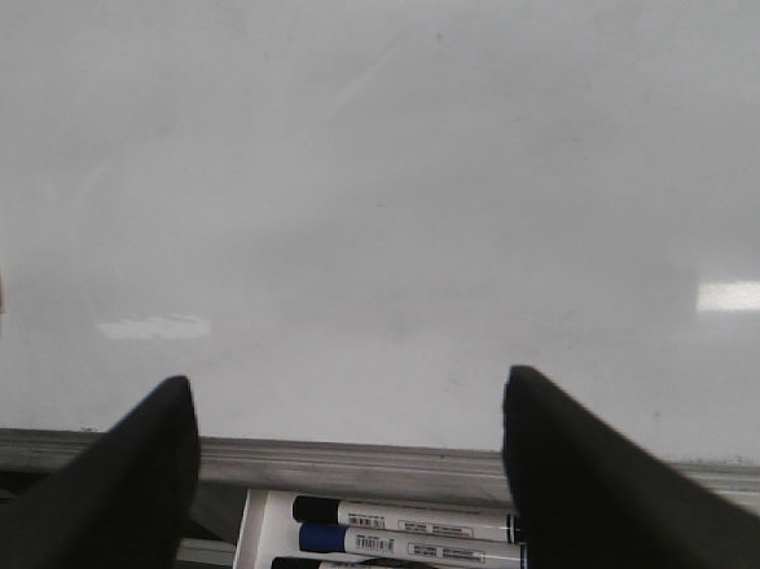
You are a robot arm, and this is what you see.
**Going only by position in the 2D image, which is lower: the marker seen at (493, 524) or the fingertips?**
the marker seen at (493, 524)

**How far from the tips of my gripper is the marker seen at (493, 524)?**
roughly 6.1 inches

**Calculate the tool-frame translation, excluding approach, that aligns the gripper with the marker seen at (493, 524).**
right: 2.2 inches and down: 4.5 inches

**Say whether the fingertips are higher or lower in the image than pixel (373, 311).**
lower

